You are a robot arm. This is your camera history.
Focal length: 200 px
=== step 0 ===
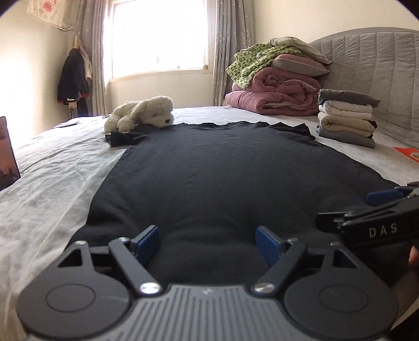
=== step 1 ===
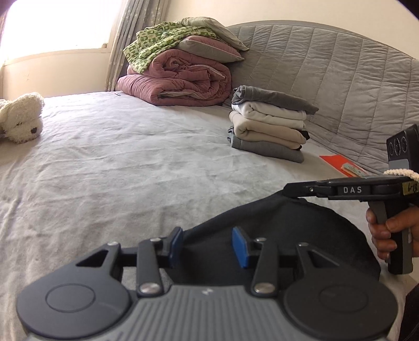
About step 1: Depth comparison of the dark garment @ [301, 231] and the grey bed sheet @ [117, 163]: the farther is the grey bed sheet.
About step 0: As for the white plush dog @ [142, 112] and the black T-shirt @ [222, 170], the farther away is the white plush dog.
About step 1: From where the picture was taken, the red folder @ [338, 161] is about 557 mm away.
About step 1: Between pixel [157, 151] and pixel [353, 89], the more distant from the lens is pixel [353, 89].
